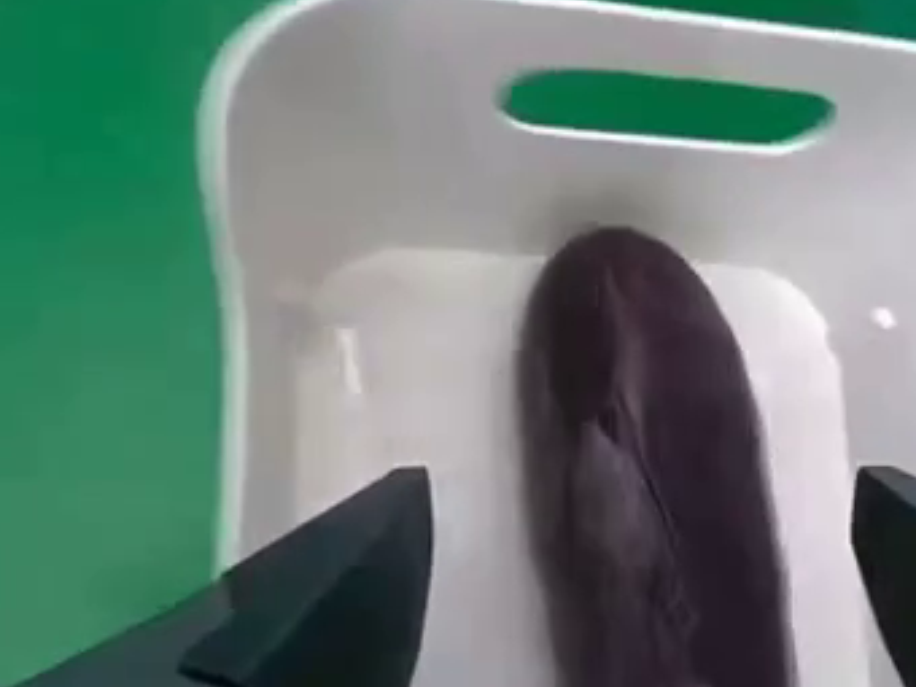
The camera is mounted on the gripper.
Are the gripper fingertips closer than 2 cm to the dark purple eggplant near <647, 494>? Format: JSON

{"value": false}

